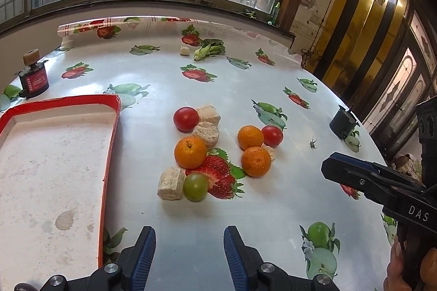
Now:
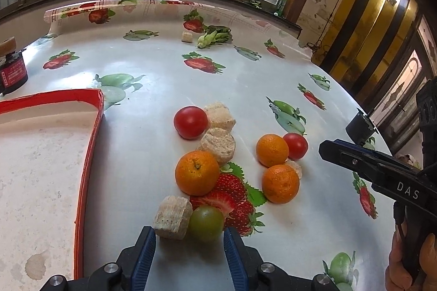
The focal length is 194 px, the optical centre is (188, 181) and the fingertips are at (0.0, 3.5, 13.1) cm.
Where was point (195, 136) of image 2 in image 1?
[190, 129]
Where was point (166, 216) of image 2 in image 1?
[167, 180]
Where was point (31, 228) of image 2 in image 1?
[63, 193]
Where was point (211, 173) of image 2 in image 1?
[200, 151]
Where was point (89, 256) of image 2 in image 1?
[110, 211]
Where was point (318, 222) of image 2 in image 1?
[294, 194]
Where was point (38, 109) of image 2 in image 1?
[64, 109]
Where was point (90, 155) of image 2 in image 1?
[113, 142]
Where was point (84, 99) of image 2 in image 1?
[104, 102]
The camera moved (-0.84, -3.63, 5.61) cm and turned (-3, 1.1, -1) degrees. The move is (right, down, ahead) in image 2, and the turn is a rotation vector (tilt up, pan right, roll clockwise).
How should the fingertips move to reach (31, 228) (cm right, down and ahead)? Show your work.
Match in image 1: (63, 193)
Lens distortion: too large to triangulate
Estimated depth: about 11.3 cm
Right of the camera: about -12.6 cm
Down from the camera: about 3.8 cm
From the fingertips = (right, down, depth) - fingertips = (-12.6, 3.8, 11.3) - (0.0, 3.5, 13.1) = (-12.6, 0.3, -1.8) cm
Between the fingers? no
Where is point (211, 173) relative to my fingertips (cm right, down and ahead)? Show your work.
Match in image 1: (200, 151)
Lens distortion: small
With the camera's turn undone = (200, 151) rotated by (3, -1.1, 1) degrees = (197, 141)
Parallax in y = 141 - 173 = -32 px
Pixels from centre = 141 - 181 = -40 px
Depth = (focal length * move down - pixels from centre * move ahead) / parallax = (194 * (-3.63) - (-40) * 5.61) / (-32) = (-704.22 - (-224.4)) / (-32) = -479.82 / (-32) = 15.0 cm
Right of the camera = (x - centre x) * depth / focal length = (211 - 188) * 15.0 / 194 = 1.8 cm
Down from the camera = (y - centre y) * depth / focal length = (173 - 181) * 15.0 / 194 = -0.6 cm
From the fingertips = (right, down, depth) - fingertips = (1.8, -0.6, 15.0) - (0.0, 3.5, 13.1) = (1.8, -4.1, 1.9) cm
Between the fingers? no
